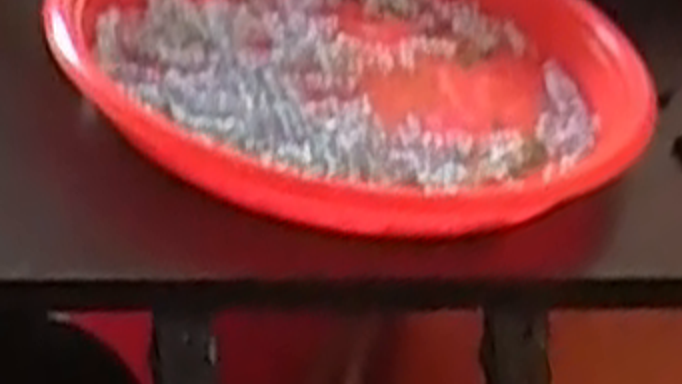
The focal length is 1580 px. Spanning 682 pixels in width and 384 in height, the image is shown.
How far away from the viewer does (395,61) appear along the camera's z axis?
26.32 inches

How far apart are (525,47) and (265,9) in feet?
0.390

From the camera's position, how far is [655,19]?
0.862m

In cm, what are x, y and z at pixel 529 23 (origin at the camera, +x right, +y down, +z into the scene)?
(8.3, -7.5, 71.7)

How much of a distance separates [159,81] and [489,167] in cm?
13.2

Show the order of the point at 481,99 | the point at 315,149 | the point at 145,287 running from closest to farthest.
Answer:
1. the point at 145,287
2. the point at 315,149
3. the point at 481,99

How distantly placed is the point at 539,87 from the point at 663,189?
67 mm

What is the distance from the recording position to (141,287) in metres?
0.539

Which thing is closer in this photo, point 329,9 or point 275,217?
point 275,217

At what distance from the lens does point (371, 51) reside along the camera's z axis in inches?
26.48

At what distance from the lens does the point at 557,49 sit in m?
0.688

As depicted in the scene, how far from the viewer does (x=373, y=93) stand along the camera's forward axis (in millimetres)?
644

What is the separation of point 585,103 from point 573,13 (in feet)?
0.124

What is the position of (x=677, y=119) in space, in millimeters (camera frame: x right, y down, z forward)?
(145, -31, 700)

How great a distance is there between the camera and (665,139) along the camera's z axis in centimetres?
67.8

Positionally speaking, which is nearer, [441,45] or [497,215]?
[497,215]

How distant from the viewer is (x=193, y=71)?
2.059 ft

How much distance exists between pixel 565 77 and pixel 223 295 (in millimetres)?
214

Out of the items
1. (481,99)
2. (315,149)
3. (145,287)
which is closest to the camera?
(145,287)

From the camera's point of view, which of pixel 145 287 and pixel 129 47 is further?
pixel 129 47

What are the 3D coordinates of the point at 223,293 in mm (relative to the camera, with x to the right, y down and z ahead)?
(-41, 35, 553)

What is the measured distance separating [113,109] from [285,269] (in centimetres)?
8.8

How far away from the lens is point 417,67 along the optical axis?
675mm
